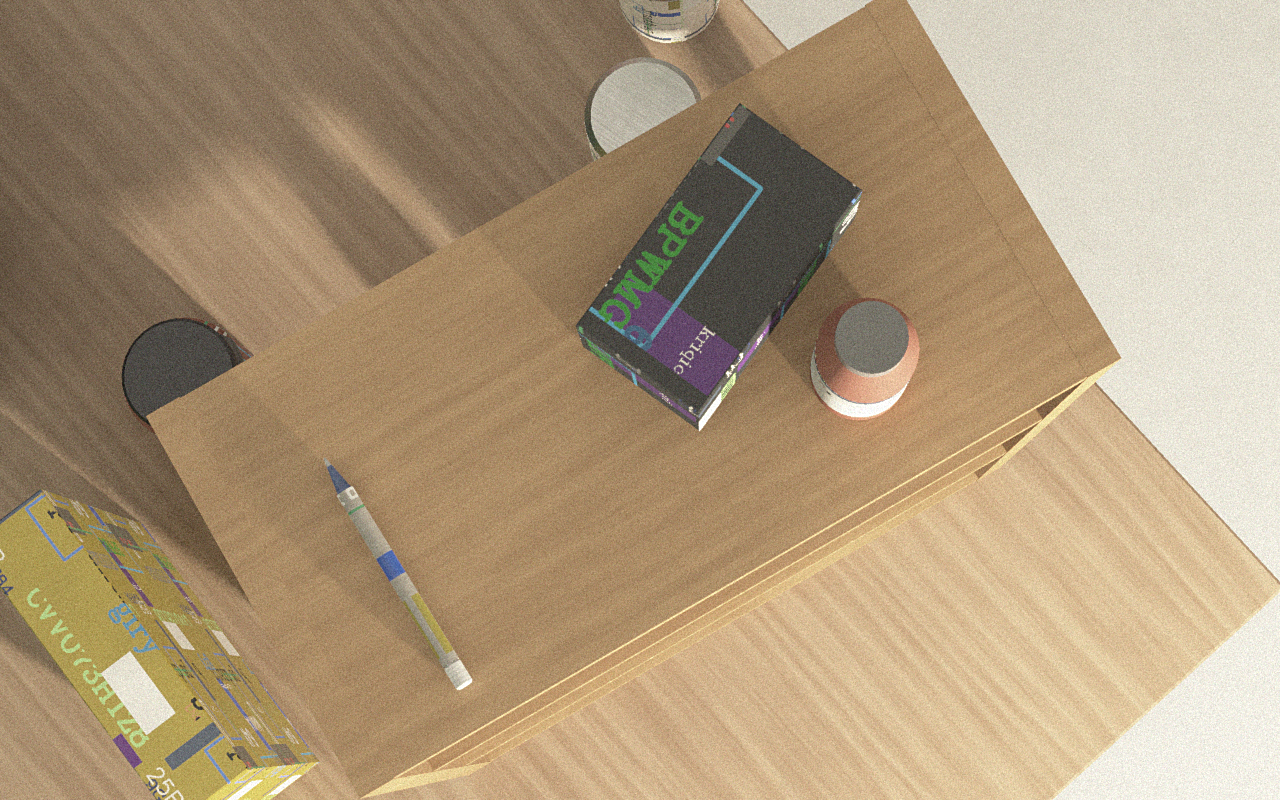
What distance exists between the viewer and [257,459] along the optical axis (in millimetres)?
1341

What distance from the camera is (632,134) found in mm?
1832

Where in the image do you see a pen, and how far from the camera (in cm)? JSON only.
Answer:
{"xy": [399, 580], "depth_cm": 132.5}

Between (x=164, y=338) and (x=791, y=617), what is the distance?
436mm

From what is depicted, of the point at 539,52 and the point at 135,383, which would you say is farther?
the point at 539,52

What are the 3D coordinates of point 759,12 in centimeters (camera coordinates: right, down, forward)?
(10.7, -34.7, 267.2)

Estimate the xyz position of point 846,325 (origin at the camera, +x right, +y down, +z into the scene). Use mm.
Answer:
(84, -30, 1217)

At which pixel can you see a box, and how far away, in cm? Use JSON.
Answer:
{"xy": [719, 266], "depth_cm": 126.9}

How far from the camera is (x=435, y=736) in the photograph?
1325 mm

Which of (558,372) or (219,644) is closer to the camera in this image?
(558,372)

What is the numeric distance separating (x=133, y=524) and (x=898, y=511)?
1.638 feet

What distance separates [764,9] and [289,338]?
1.39m

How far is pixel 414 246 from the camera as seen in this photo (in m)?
1.94

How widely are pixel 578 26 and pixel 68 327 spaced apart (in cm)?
38.6

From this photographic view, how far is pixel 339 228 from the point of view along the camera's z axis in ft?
6.37

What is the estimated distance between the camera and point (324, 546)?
1.34 m

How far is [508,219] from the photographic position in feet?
4.43

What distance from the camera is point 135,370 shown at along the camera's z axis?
1803 mm

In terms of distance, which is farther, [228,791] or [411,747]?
[228,791]
